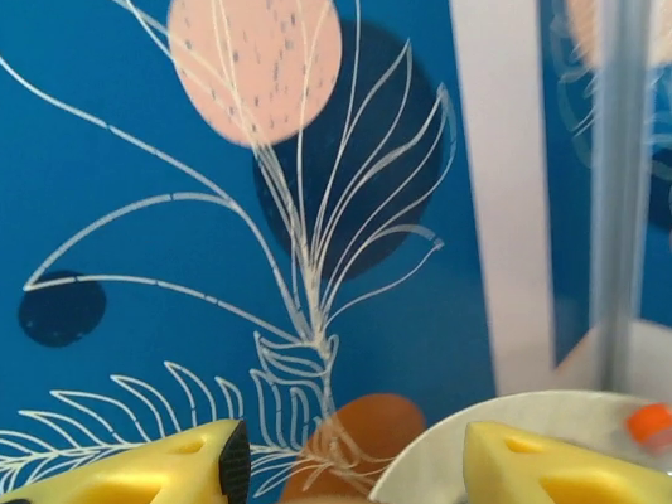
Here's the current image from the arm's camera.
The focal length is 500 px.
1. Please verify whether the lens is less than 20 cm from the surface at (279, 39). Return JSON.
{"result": false}
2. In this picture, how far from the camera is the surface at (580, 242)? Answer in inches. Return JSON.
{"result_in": 21.7}
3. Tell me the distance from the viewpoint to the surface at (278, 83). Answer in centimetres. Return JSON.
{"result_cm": 27.1}
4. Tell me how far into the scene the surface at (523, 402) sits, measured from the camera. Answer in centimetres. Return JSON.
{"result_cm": 35.6}
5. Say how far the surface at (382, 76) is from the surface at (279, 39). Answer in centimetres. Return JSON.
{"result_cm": 7.9}
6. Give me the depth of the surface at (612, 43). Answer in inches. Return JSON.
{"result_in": 18.6}
